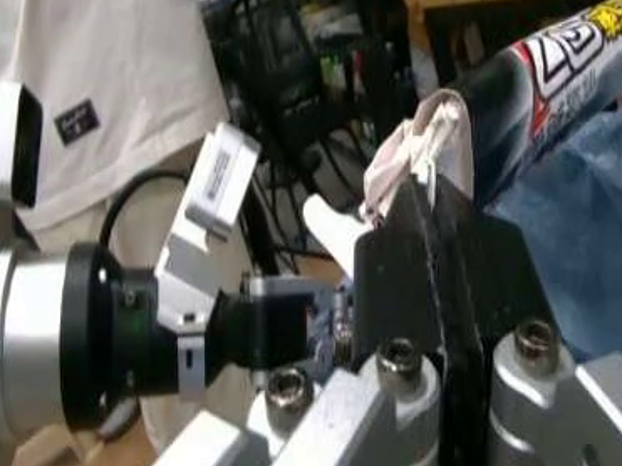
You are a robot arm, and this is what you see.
The estimated depth of point <126, 36> from the camera is 26.8 in.
The z-distance from the camera to point <309, 4> is 137.8 in.
The z-distance from the camera to point <111, 59> is 26.9 in.
The camera sees point <476, 17> at a depth of 58.6 in.
